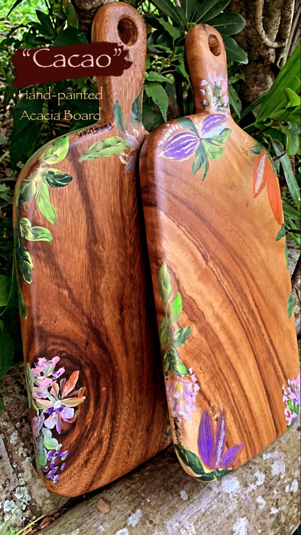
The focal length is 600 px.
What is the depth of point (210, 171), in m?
0.550
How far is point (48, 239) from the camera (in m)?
0.488
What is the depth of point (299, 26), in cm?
70.3
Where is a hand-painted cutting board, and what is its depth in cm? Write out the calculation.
Location: (93, 287)
Endpoints: (85, 489), (104, 6)
Span in pixels = sqrt((104 - 85)**2 + (489 - 6)**2) = 483 px
Physical span ~ 41.8 cm
Depth = focal length * physical span / span in pixels = 600 * 41.8 / 483 = 51.9 cm
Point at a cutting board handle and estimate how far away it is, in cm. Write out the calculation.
Location: (207, 69)
Endpoints: (201, 24), (213, 113)
Span in pixels = sqrt((213 - 201)**2 + (113 - 24)**2) = 90 px
Physical span ~ 8.3 cm
Depth = focal length * physical span / span in pixels = 600 * 8.3 / 90 = 55.3 cm
